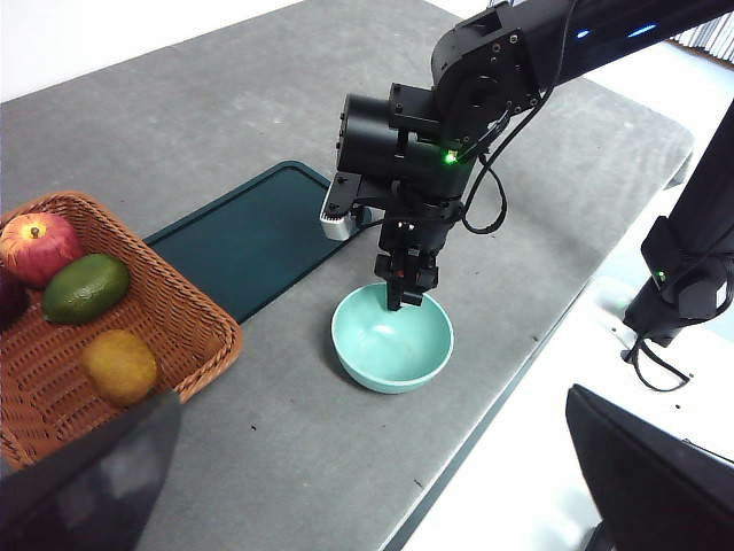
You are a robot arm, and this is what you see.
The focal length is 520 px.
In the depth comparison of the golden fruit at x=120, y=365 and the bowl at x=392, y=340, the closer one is the golden fruit.
